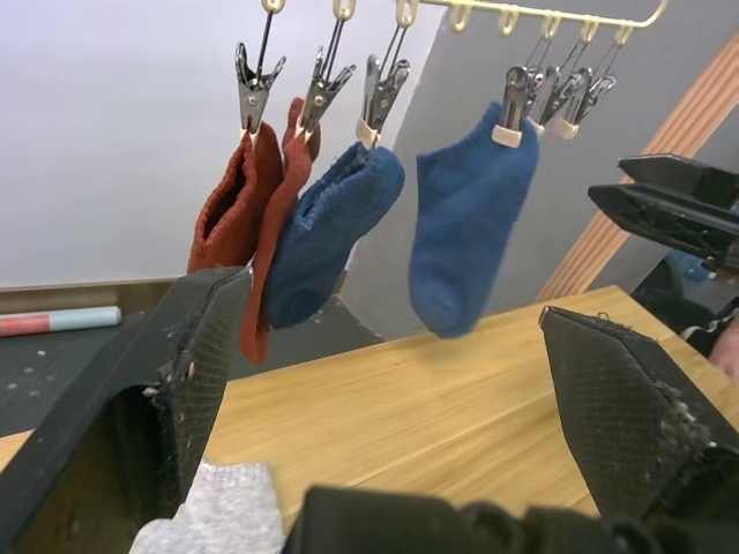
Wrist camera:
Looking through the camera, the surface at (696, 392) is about 7 cm away.
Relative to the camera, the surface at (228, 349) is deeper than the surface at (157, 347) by 2 cm.
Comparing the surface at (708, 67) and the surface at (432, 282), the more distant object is the surface at (708, 67).
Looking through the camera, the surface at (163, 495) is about 7 cm away.
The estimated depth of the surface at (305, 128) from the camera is 24 cm.
